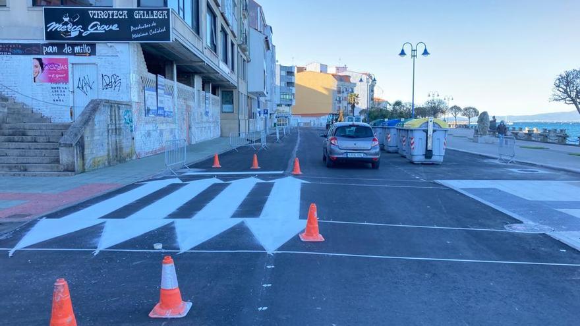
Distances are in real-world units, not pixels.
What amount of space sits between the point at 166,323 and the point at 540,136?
38.6 metres

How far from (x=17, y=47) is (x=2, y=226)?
11.6m

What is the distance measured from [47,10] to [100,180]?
315 inches

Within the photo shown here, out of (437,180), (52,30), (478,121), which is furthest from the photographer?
(478,121)

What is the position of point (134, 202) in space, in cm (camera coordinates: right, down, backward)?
(-326, 83, -916)

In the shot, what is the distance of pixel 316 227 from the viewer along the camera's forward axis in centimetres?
644

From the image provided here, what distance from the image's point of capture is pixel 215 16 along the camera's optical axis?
2981 cm

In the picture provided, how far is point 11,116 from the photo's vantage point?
1539 cm

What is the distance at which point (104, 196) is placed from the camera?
9836 mm

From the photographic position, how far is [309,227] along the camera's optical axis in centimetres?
645

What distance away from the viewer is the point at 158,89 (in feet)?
64.5

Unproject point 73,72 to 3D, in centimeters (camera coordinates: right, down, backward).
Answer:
(-811, -338, -1641)

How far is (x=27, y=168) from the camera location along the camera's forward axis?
12.9 m

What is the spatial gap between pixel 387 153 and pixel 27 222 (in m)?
17.8

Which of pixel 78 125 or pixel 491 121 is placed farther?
pixel 491 121

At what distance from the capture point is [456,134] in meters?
51.3

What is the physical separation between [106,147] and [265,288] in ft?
38.3

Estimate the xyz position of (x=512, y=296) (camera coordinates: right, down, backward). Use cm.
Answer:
(230, 138, -452)

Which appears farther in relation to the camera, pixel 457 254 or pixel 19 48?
pixel 19 48

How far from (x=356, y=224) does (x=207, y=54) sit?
20.4m

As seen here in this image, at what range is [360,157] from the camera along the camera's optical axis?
14.5 m

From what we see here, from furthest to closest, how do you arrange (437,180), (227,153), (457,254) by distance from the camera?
(227,153) → (437,180) → (457,254)
